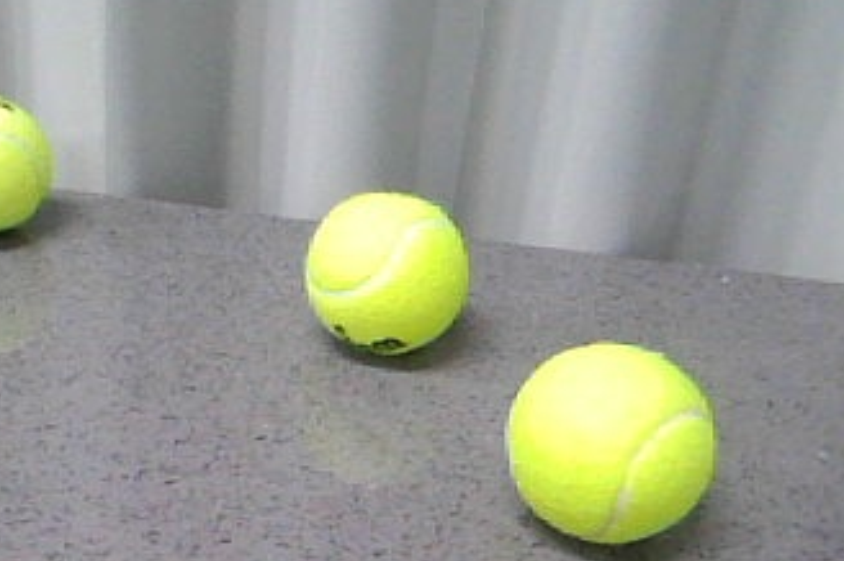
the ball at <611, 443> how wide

6.6 centimetres

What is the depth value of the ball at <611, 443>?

39.5 centimetres

